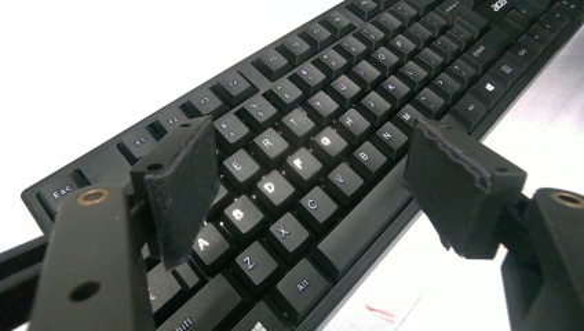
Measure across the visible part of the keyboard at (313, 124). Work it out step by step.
Actual size ≈ 12.9 cm
Endpoints: (267, 47), (386, 246)
Size in pixels = √((386 - 267)² + (246 - 47)²) = 232 px
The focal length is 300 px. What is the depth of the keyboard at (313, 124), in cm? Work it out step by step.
Depth = focal length × actual size / size in pixels = 300 × 12.9 / 232 = 16.7 cm
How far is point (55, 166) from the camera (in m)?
0.151
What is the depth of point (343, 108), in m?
0.168
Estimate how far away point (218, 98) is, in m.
0.158
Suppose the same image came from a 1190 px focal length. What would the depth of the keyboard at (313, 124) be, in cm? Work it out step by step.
Depth = focal length × actual size / size in pixels = 1190 × 12.9 / 232 = 66.2 cm
